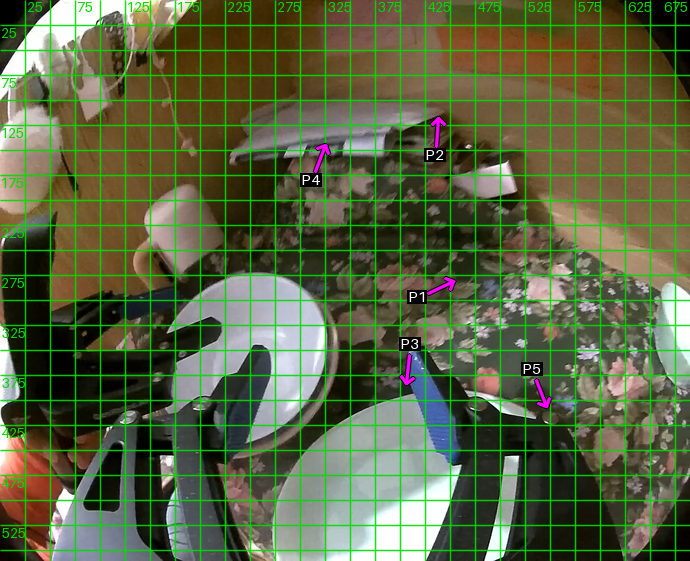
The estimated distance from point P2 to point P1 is 20 centimetres.
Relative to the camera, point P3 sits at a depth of 20 centimetres.
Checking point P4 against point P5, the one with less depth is point P5.
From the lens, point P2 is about 27 centimetres away.
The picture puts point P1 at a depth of 25 centimetres.
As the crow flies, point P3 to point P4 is 23 centimetres.
